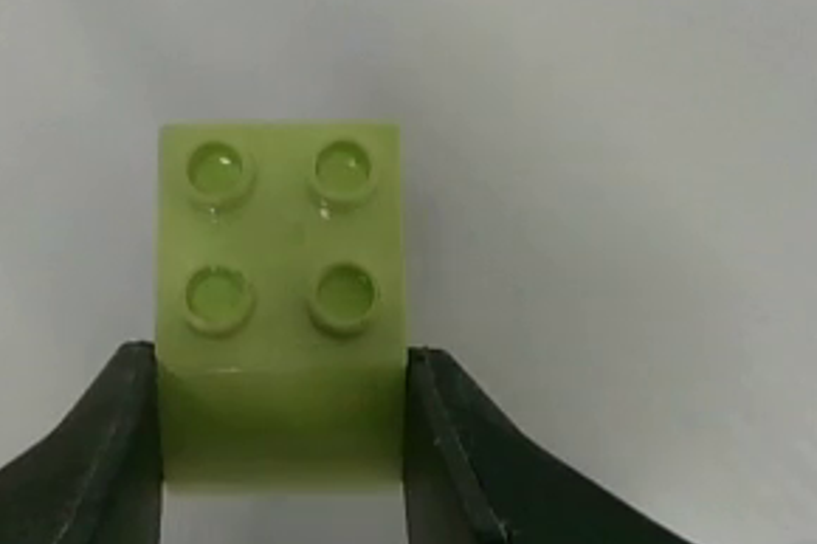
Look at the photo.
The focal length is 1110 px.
Measured across, the lime brick @ (277, 215) comes to 0.03 metres.
The longest visible dimension of the lime brick @ (277, 215) is 0.05 metres.
Along the camera's viewing axis, the lime brick @ (277, 215) is 0.14 metres out.
